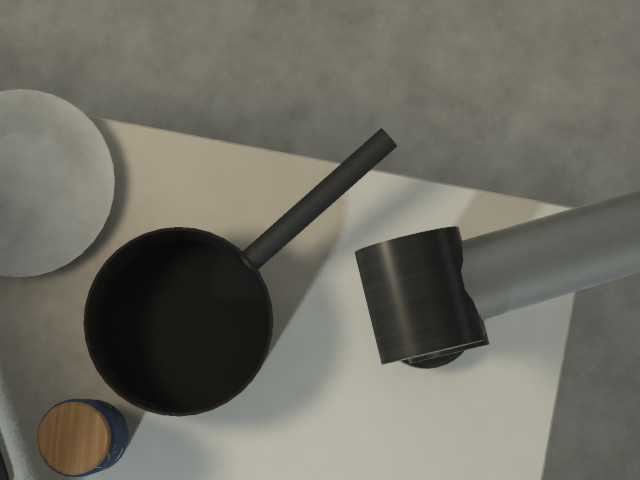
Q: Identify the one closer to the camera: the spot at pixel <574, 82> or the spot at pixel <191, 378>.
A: The spot at pixel <191, 378>.
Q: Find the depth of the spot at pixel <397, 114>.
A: About 2.53 meters.
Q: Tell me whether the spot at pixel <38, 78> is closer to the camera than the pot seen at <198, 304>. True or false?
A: False.
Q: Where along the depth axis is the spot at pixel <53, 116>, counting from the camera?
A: About 1.77 meters.
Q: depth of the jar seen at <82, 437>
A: About 1.61 meters.
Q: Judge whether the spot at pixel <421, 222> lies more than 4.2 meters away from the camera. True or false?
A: False.
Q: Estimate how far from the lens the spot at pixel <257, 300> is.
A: About 1.77 meters.
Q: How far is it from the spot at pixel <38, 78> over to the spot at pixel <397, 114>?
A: About 0.49 meters.
